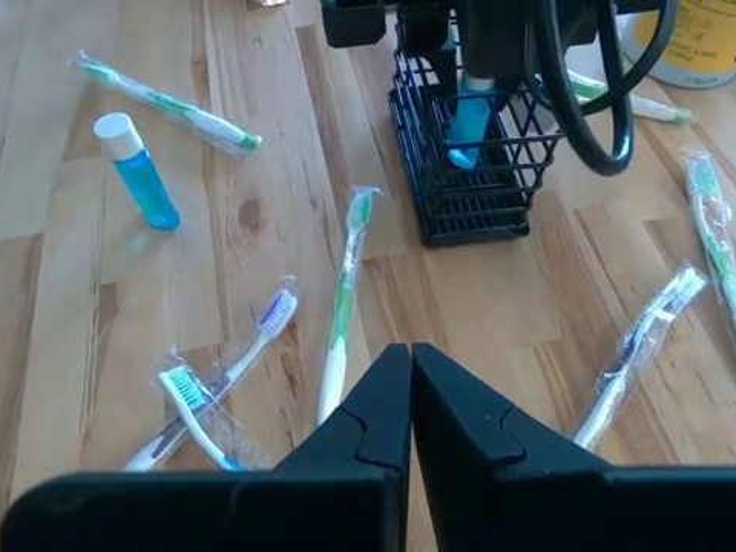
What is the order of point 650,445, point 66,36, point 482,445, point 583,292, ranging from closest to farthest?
point 482,445 < point 650,445 < point 583,292 < point 66,36

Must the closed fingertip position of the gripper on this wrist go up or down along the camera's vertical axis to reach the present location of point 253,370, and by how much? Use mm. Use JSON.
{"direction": "down", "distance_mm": 42}

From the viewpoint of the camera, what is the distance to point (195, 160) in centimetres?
40.5

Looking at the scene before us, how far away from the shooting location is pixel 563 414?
0.301m

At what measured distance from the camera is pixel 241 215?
1.237ft

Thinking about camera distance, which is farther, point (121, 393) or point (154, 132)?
point (154, 132)

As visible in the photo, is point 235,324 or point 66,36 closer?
point 235,324

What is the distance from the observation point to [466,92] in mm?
320

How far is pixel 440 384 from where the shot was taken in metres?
0.083

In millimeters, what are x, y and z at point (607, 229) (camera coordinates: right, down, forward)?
(179, -35, 368)

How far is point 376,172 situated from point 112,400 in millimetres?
247

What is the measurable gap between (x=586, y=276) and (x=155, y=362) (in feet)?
0.977

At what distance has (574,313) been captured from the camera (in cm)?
33.5

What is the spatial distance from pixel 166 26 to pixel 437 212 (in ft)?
1.148

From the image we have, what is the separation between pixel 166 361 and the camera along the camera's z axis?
1.052 feet

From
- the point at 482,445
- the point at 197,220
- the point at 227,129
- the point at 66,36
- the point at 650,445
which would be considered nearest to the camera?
the point at 482,445

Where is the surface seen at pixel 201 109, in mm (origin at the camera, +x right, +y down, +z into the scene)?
(-142, -142, 423)

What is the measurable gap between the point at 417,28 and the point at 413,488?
257mm

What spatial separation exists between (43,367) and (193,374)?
0.341ft

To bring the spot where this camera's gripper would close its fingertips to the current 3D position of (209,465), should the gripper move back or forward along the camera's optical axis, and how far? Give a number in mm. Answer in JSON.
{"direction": "forward", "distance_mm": 179}

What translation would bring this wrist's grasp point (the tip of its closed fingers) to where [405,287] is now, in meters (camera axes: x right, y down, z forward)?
(0.016, -0.010, 0.236)

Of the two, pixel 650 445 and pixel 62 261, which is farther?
pixel 62 261

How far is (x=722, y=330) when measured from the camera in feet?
1.074

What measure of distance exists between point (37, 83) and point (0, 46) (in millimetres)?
76

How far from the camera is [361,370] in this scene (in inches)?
12.47

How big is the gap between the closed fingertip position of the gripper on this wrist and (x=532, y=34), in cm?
17.9

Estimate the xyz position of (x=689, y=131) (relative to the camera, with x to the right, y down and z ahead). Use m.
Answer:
(0.272, -0.123, 0.416)
